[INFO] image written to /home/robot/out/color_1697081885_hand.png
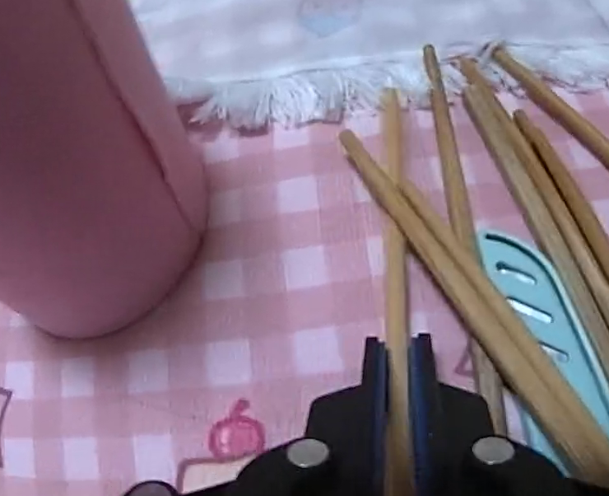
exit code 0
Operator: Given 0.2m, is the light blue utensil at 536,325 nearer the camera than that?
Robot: Yes
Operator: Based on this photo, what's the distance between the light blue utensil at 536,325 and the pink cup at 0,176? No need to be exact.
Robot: About 0.13m
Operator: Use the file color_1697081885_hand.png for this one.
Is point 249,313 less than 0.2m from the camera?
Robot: Yes
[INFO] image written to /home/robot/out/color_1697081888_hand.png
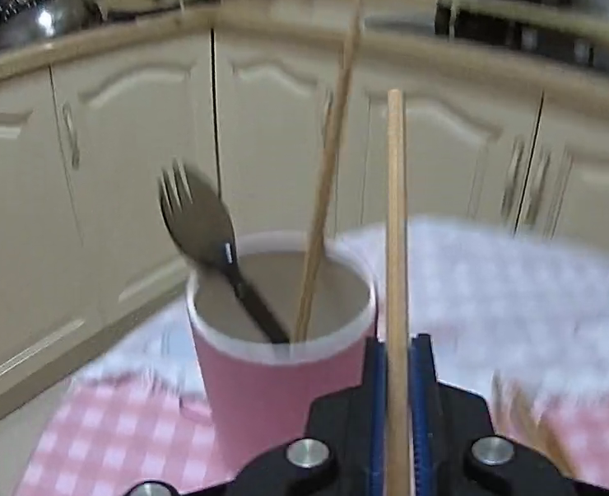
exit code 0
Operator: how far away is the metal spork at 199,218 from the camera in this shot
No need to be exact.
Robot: About 0.22m
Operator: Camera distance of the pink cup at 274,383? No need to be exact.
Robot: About 0.19m
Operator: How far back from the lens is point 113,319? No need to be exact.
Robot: About 1.25m
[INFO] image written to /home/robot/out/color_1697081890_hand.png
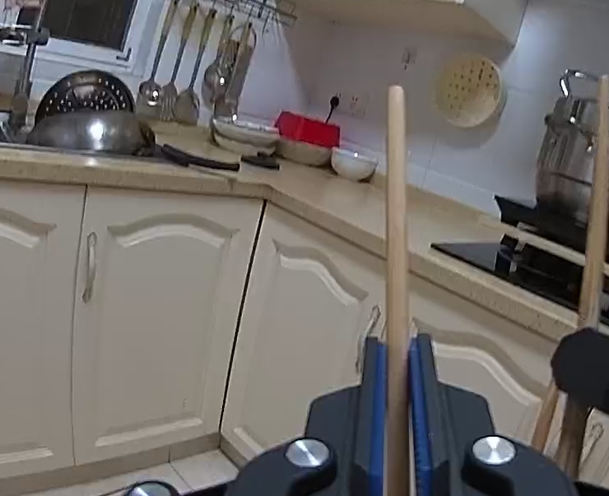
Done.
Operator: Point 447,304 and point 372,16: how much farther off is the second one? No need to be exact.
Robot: About 0.65m
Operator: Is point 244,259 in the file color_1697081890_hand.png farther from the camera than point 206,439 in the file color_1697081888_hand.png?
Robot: Yes
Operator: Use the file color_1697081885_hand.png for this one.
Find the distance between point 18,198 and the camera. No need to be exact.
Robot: About 0.09m
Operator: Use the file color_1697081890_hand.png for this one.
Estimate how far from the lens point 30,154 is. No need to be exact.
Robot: About 0.81m
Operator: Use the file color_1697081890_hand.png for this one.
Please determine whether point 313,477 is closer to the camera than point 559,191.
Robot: Yes
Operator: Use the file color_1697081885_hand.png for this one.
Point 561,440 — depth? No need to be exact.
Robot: About 0.10m
